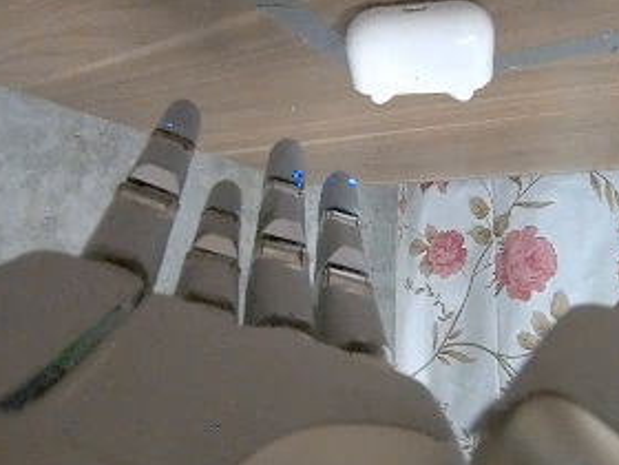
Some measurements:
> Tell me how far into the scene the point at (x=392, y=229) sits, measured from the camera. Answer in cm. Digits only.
64.1
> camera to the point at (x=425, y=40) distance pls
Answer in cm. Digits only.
18.3
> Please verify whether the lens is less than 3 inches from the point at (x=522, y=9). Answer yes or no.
no
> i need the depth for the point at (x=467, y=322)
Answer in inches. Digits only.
20.2
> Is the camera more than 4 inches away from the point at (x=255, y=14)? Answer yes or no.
yes
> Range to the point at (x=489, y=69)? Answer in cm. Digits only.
19.3
